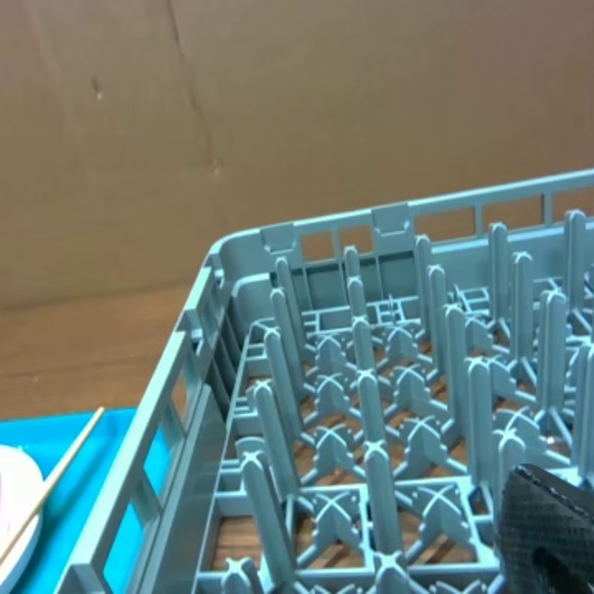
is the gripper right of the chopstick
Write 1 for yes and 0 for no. 1
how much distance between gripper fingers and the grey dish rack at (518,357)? The grey dish rack is 12.8in away.
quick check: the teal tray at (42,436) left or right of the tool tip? Left, judging by the image.
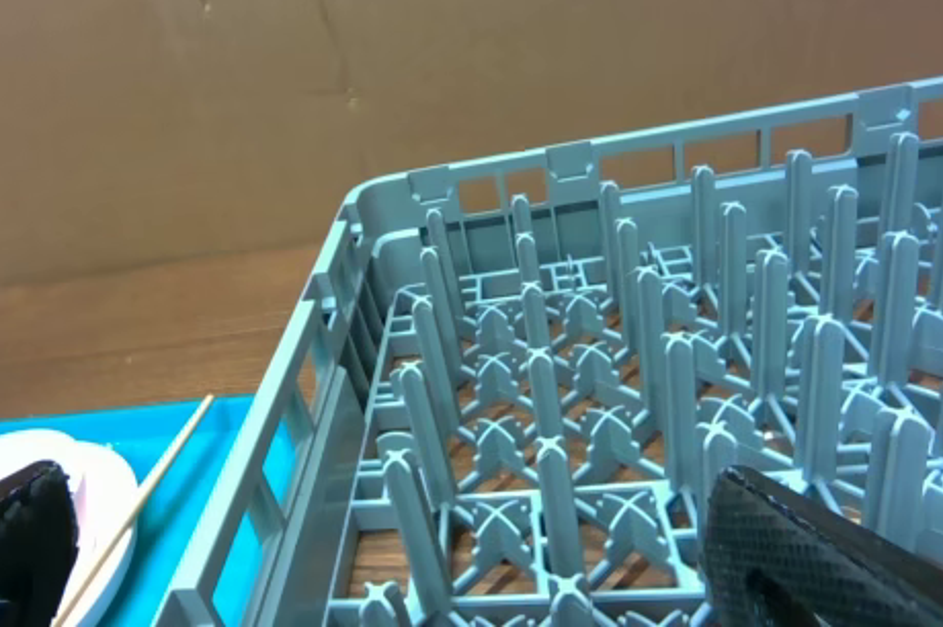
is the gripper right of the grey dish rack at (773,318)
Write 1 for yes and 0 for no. 0
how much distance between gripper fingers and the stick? The stick is 12.8in away.
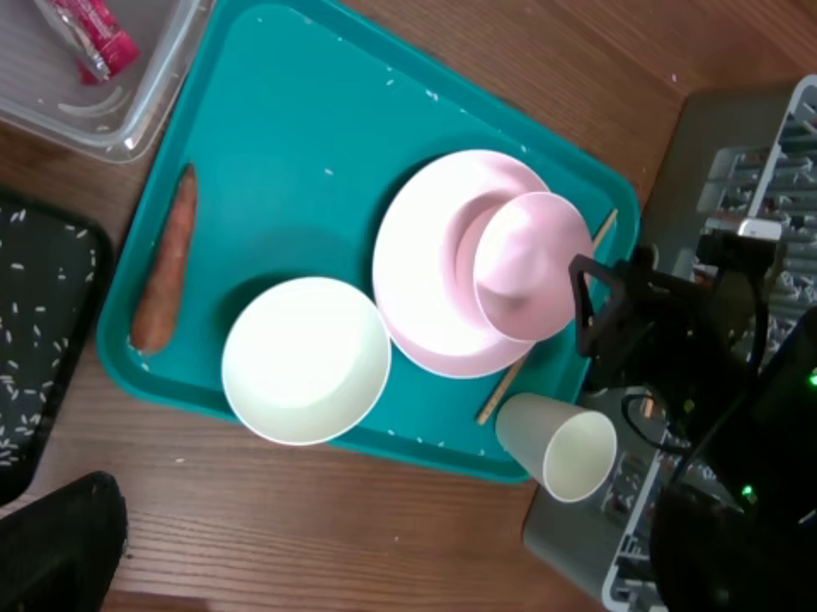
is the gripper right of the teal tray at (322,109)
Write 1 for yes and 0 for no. 1
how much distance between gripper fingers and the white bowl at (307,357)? The white bowl at (307,357) is 12.5in away.
